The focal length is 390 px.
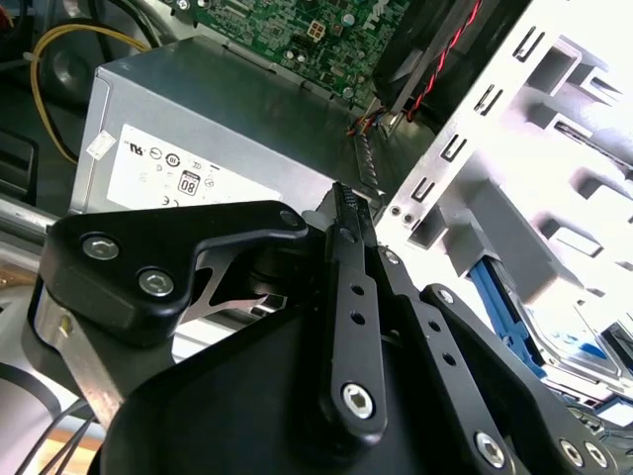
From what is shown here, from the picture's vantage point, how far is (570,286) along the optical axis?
0.230 m

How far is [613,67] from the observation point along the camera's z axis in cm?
29.0

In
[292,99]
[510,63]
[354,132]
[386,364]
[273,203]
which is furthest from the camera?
[292,99]

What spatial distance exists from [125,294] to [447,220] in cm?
34.2

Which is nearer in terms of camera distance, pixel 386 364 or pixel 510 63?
pixel 386 364

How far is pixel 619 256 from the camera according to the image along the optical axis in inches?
15.43

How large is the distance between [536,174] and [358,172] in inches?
8.53

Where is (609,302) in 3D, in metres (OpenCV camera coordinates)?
(0.323, 0.074, 0.424)

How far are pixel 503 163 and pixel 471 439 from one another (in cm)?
32.2

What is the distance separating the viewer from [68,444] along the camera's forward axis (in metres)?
0.471

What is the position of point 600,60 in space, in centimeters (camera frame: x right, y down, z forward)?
(20.6, -12.6, 27.9)

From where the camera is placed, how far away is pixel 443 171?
6.55 inches

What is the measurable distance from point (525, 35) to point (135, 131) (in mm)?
162

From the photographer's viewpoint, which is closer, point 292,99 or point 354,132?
point 354,132

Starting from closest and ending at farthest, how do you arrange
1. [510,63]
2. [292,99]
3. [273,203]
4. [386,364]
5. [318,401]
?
1. [318,401]
2. [386,364]
3. [273,203]
4. [510,63]
5. [292,99]

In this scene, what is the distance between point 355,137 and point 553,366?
197mm

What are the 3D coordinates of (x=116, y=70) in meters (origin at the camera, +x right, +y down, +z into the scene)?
(-0.085, -0.070, 0.166)

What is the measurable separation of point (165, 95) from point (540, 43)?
0.490 feet

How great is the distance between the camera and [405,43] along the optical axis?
0.216 m

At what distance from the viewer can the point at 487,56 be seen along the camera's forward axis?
14.9 centimetres

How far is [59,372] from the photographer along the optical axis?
0.080 m

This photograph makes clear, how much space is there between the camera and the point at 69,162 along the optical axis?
254mm

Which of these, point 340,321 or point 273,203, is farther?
point 273,203
